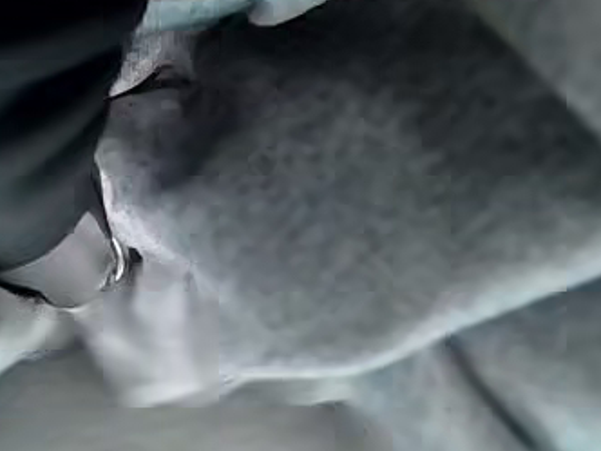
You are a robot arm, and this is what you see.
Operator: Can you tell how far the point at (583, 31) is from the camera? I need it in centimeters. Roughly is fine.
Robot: 7 centimeters
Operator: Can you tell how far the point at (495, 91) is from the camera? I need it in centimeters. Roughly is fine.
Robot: 8 centimeters
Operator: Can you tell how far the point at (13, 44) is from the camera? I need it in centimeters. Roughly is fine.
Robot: 5 centimeters
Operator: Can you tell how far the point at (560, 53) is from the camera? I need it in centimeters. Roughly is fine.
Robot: 7 centimeters
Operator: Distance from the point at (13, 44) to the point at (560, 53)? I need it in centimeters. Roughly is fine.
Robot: 6 centimeters
